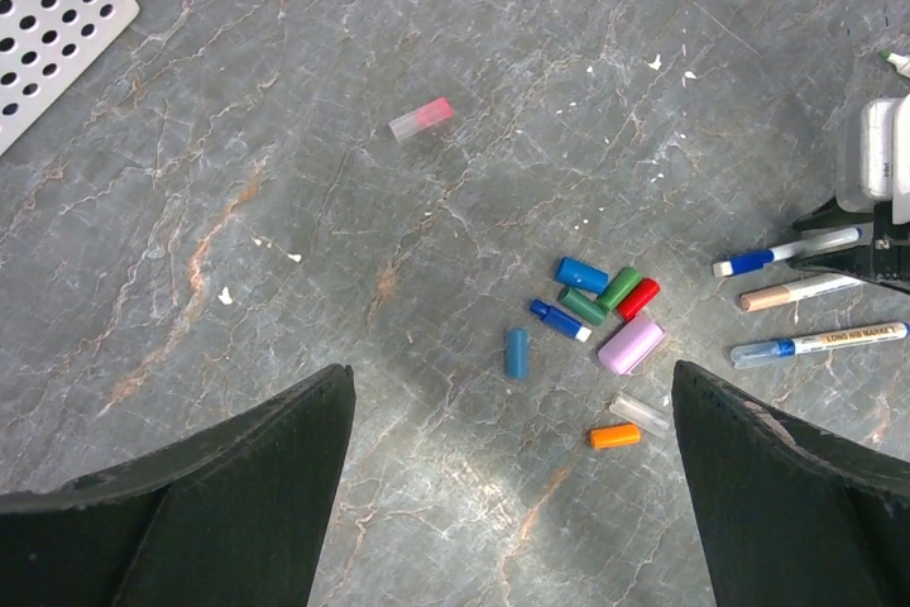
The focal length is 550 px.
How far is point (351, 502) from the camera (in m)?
0.340
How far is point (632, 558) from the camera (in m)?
0.364
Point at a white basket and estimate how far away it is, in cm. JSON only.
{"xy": [42, 38], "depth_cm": 28.0}
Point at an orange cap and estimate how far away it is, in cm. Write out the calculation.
Pixel: (618, 435)
Edge pixels: (590, 440), (640, 432)
Span in the image = sqrt((640 - 590)^2 + (440 - 432)^2) = 51 px
Physical span ≈ 3.3 cm
Depth = focal length * physical span / span in the image = 550 * 3.3 / 51 = 35.6 cm
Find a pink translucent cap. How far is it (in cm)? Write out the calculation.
Pixel: (421, 119)
Edge pixels: (394, 132), (449, 105)
Span in the image = sqrt((449 - 394)^2 + (132 - 105)^2) = 61 px
Physical span ≈ 3.8 cm
Depth = focal length * physical span / span in the image = 550 * 3.8 / 61 = 34.3 cm
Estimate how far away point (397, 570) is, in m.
0.344
